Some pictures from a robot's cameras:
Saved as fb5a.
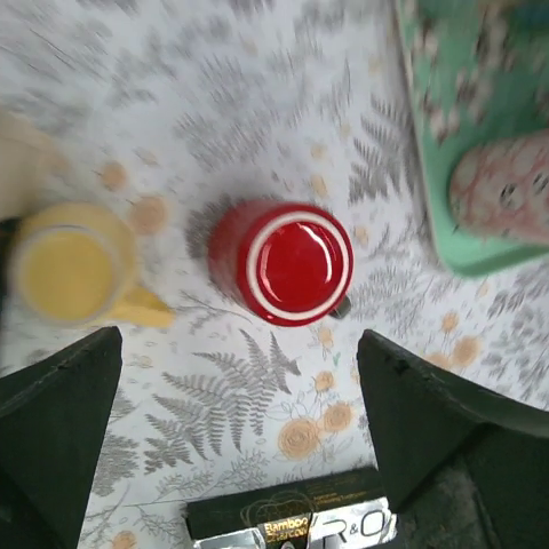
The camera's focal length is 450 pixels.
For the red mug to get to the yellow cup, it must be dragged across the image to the left.
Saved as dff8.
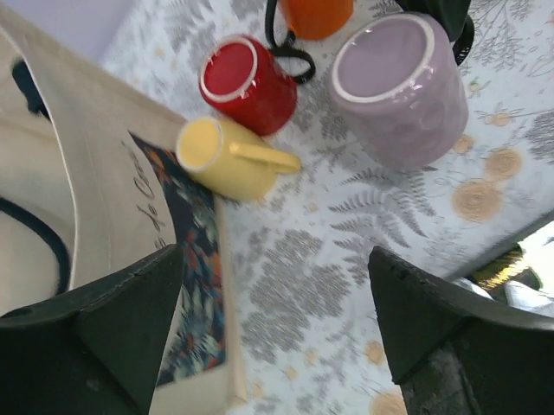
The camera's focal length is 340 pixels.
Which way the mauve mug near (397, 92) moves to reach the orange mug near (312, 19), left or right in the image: left.
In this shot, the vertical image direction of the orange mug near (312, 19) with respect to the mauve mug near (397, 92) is up.
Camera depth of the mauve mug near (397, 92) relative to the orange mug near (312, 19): closer.
